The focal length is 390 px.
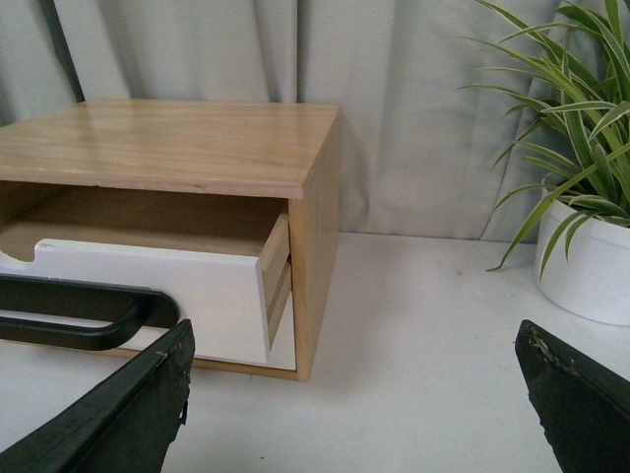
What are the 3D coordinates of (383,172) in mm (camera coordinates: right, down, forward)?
(98, -98, 562)

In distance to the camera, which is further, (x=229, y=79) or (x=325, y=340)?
(x=229, y=79)

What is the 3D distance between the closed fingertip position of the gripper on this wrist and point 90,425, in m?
0.06

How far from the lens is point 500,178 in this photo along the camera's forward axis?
0.55m

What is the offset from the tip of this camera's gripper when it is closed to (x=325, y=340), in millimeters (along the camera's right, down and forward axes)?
(3, 87, 334)

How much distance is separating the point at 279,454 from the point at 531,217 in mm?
379

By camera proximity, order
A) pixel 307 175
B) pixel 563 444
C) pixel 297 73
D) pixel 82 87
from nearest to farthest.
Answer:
1. pixel 563 444
2. pixel 307 175
3. pixel 297 73
4. pixel 82 87

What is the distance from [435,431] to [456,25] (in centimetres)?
44.0

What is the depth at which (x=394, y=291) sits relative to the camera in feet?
1.68

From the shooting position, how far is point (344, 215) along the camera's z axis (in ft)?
2.01

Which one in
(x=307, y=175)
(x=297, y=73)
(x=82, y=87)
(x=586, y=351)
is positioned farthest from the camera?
(x=82, y=87)

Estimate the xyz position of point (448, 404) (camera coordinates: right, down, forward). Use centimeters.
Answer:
(12.5, 15.3, 36.5)

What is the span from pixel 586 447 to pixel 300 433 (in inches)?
11.80

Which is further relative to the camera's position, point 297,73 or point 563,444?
point 297,73

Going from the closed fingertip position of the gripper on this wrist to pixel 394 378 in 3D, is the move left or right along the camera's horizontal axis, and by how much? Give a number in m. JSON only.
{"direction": "right", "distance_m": 0.071}

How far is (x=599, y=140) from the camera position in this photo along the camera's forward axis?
16.50 inches

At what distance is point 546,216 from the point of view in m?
0.47

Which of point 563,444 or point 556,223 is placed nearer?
point 563,444

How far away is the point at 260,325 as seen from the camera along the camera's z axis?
24.0 cm

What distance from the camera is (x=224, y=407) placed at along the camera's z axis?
0.36 metres

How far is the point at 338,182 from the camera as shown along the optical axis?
1.756 feet

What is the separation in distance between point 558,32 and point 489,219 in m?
0.25

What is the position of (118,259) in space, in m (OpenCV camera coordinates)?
(-0.115, 0.011, 0.229)

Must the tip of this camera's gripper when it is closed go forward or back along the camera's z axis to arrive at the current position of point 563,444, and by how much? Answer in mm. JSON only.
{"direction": "back", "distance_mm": 17}

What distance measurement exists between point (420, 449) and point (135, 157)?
13.63 inches

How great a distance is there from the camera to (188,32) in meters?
0.48

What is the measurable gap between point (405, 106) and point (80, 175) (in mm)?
386
